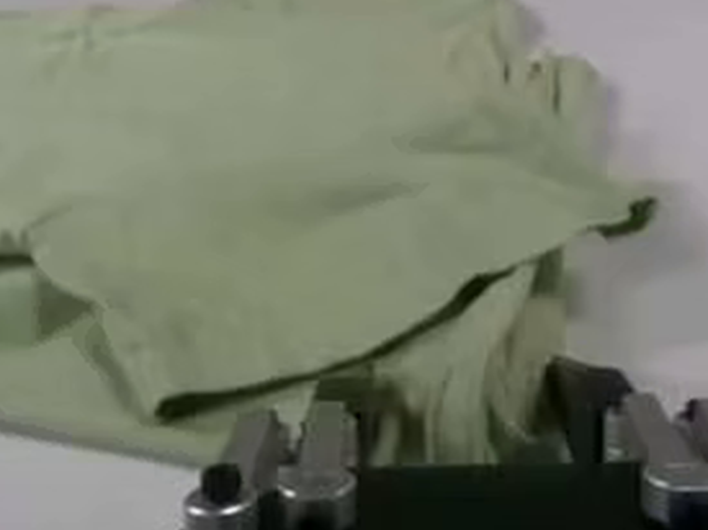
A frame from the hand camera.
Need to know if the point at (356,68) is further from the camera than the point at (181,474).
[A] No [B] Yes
[B] Yes

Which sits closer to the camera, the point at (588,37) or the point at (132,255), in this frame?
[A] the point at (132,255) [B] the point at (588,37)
[A] the point at (132,255)

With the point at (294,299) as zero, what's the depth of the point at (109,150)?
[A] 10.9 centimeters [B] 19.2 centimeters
[A] 10.9 centimeters

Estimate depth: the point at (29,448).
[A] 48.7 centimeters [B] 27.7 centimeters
[B] 27.7 centimeters

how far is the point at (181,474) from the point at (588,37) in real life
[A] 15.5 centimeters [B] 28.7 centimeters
[B] 28.7 centimeters

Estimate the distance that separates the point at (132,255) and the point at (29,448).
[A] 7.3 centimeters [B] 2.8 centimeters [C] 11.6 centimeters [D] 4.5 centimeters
[A] 7.3 centimeters

